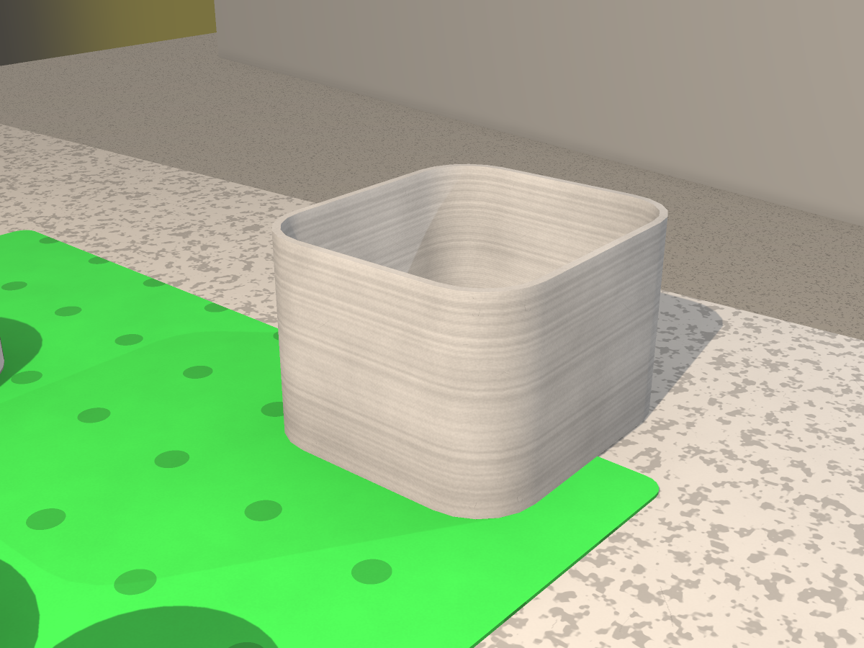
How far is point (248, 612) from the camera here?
31.7 centimetres

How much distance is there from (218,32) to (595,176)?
2745 millimetres

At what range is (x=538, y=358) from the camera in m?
0.35

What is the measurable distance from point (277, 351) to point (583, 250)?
148 millimetres

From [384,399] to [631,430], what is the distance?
0.11 meters

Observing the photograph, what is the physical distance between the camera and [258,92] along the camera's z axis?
4.59m

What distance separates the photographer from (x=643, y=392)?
1.372ft

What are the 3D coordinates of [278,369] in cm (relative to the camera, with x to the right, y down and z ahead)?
(-6.9, 2.0, 46.9)

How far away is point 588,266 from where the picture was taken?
1.168 feet

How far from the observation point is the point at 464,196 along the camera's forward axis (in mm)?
469

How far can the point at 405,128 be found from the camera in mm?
3978

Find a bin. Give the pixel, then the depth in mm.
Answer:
[468,357], 337 mm

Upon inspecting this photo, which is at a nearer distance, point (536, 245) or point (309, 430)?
point (309, 430)

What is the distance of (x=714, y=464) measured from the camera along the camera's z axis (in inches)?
15.63

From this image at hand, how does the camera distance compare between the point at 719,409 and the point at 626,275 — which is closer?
the point at 626,275

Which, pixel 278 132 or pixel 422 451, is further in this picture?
pixel 278 132

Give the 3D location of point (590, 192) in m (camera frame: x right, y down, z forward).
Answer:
(0.065, -0.054, 0.433)

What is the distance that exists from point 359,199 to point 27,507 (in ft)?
0.56
